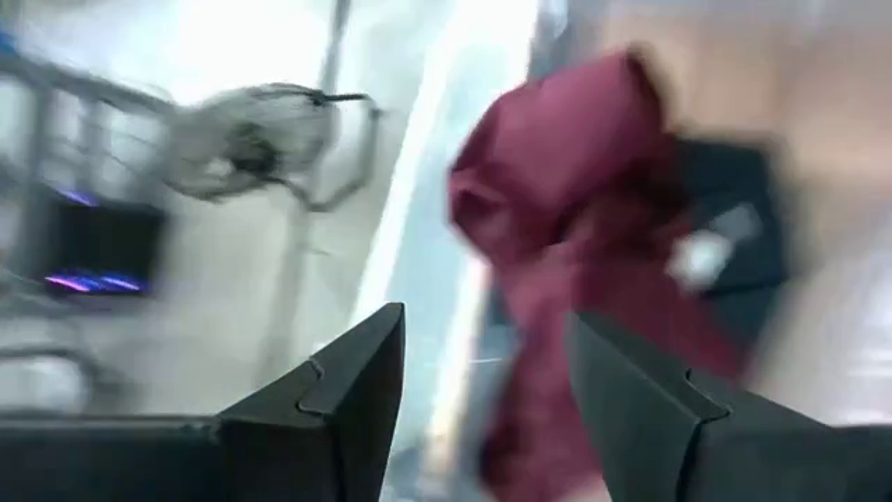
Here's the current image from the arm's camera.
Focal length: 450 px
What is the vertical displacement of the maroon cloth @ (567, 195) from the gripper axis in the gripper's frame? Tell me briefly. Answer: 2 centimetres up.
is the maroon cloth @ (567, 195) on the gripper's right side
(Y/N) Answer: Y.
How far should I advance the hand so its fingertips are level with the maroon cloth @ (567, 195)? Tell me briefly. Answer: 7 centimetres in the pointing direction.
